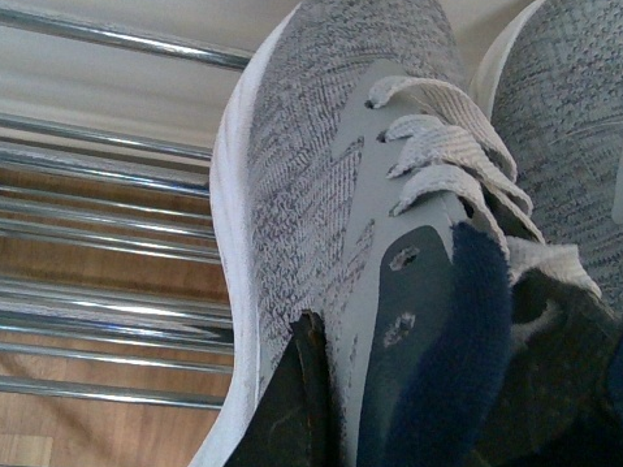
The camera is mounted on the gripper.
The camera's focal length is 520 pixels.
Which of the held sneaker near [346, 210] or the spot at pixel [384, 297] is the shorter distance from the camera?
spot at pixel [384, 297]

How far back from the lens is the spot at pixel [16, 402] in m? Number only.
0.629

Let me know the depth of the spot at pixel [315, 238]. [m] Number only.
0.106

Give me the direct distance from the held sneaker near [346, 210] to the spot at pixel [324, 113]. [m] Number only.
0.036

